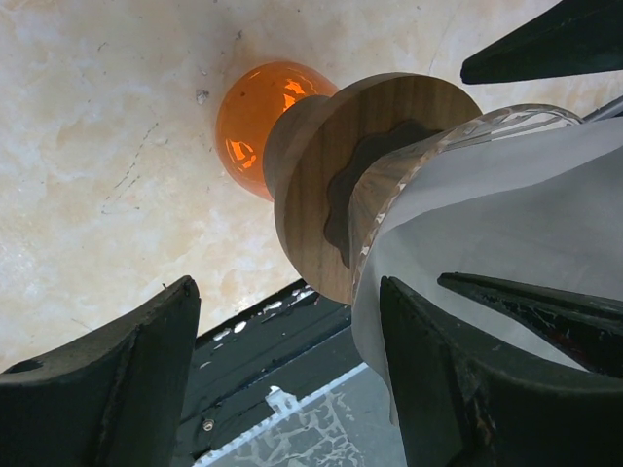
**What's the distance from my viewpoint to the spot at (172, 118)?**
25.8 centimeters

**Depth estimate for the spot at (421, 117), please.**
16.1 centimeters

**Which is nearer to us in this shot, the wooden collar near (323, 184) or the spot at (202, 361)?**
the wooden collar near (323, 184)

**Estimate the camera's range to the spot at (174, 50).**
24.3 centimeters

